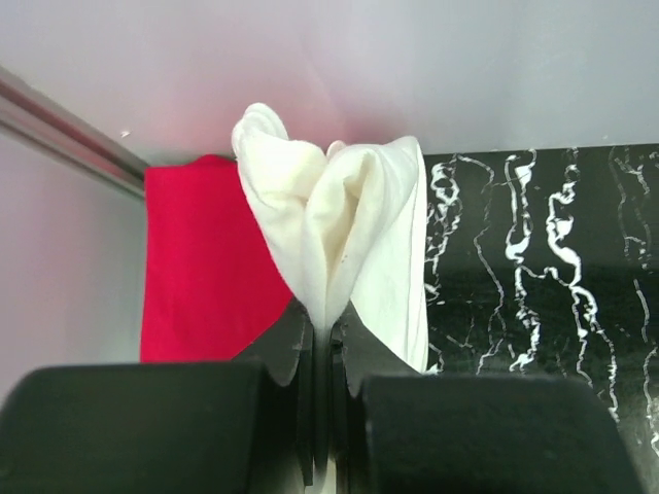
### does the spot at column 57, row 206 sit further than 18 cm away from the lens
yes

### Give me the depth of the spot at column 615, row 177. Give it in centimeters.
37.4 cm

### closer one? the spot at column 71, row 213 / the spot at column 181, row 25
the spot at column 181, row 25

